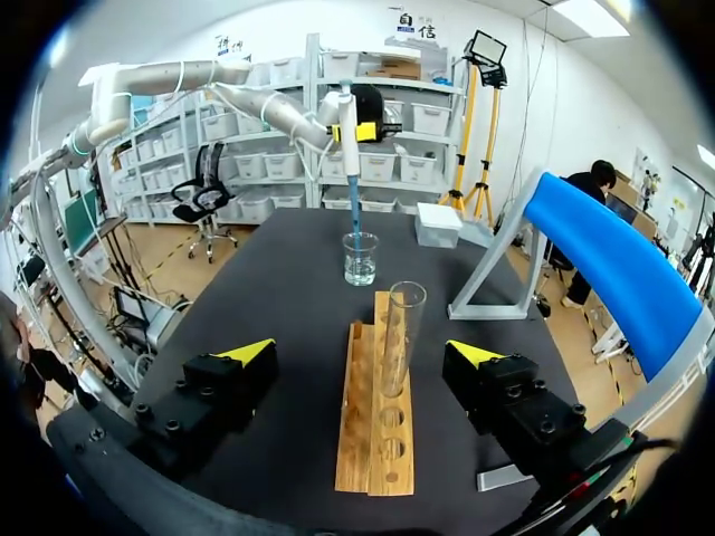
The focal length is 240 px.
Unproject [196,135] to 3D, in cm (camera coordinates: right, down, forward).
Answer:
(-177.3, -133.4, 178.4)

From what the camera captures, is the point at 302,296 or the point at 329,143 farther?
the point at 329,143

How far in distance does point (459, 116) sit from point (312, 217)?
5.734 ft

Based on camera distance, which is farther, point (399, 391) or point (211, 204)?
point (211, 204)

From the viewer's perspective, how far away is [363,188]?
2.105m

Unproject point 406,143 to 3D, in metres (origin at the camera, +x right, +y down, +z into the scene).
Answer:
(0.395, -1.057, 1.919)

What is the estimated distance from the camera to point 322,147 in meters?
0.552

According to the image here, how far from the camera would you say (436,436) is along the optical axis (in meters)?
0.213

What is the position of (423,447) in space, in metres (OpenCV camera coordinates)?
(0.071, 0.216, 0.202)

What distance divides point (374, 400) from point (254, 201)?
2135 millimetres

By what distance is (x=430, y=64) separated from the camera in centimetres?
154.7

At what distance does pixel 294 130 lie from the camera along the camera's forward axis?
53.7 centimetres

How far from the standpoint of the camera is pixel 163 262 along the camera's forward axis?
1690 mm

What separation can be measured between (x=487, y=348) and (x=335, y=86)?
7.440 feet

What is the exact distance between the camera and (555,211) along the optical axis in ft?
0.638

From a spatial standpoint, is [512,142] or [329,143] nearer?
[329,143]

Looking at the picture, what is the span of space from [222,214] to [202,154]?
700 millimetres

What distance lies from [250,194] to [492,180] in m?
2.459

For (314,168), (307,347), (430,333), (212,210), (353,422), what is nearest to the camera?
(353,422)

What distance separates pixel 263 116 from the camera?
52.1cm

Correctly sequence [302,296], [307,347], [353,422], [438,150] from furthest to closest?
[438,150] > [302,296] > [307,347] > [353,422]

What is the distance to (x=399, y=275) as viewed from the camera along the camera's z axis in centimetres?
47.3

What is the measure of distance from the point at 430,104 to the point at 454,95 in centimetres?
24.3
